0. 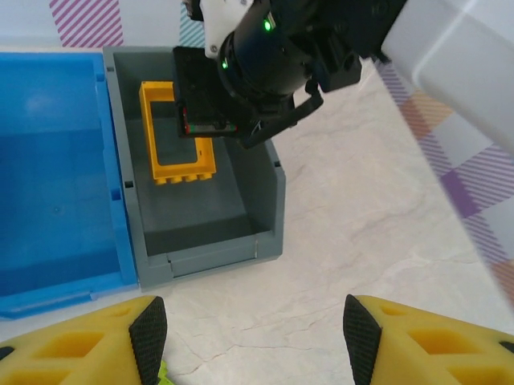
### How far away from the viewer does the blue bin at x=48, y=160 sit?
37.7 centimeters

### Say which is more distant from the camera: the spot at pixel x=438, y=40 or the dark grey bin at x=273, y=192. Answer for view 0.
the dark grey bin at x=273, y=192

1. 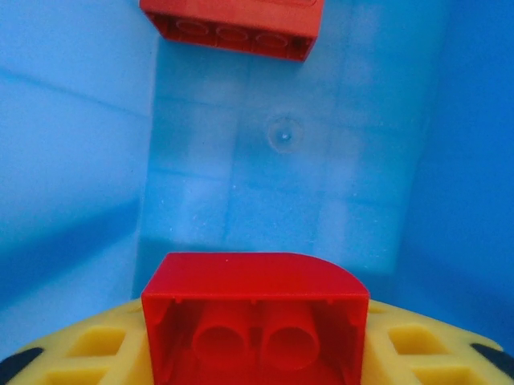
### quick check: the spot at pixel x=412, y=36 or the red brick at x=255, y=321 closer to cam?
the red brick at x=255, y=321

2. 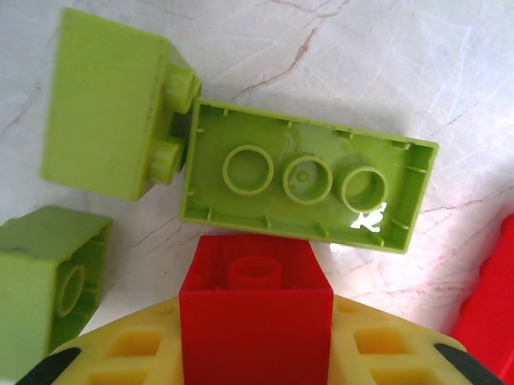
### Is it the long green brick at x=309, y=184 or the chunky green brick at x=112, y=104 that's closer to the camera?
the chunky green brick

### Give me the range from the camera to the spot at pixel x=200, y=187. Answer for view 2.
8.4 centimeters

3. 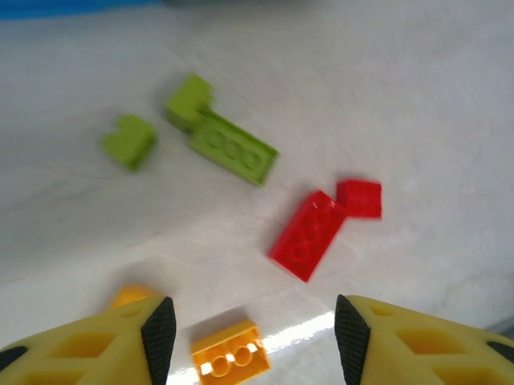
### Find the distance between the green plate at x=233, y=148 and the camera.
24.2 centimeters

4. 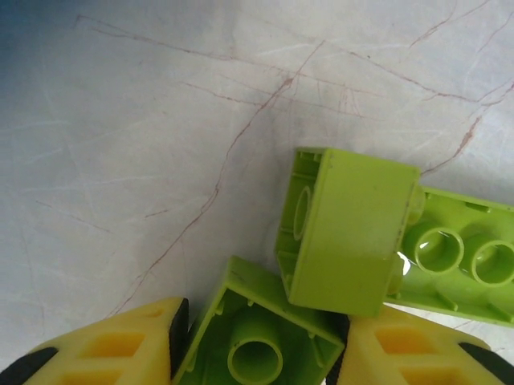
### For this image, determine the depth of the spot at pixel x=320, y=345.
7.5 centimeters

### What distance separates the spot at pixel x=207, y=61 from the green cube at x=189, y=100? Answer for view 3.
5.9 centimeters

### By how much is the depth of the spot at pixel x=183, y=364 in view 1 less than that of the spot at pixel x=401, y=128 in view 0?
50.3 centimeters

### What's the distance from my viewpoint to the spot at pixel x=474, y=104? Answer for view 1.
11.7 centimeters

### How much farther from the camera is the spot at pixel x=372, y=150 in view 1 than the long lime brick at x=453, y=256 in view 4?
6.4 centimeters

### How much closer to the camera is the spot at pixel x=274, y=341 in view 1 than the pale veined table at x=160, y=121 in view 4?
2.1 centimeters

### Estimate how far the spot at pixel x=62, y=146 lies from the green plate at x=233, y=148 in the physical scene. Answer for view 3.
12.2 centimeters

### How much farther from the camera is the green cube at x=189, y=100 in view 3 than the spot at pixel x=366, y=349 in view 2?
14.8 centimeters

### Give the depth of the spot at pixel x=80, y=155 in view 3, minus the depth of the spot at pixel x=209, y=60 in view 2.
13.7 centimeters

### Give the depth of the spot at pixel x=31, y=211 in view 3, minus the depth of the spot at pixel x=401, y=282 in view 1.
6.5 centimeters

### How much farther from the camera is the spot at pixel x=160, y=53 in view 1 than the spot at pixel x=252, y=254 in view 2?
4.8 centimeters

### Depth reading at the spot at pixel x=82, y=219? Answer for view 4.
9.0 centimeters

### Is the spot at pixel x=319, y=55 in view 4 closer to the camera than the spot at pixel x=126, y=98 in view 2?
no

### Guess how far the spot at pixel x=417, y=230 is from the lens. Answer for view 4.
8.3 centimeters

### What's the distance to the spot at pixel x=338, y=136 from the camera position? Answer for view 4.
8.8 centimeters

